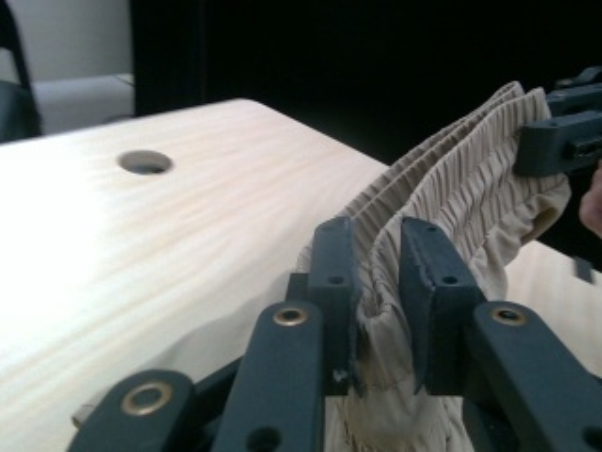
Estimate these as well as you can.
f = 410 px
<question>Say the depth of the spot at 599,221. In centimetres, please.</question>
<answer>22.9</answer>
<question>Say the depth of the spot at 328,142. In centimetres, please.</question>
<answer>56.9</answer>
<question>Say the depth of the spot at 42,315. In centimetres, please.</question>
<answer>25.9</answer>
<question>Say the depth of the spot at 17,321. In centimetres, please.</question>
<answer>25.3</answer>
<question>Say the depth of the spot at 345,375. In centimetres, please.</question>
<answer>8.0</answer>
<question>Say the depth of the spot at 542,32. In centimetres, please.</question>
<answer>85.5</answer>
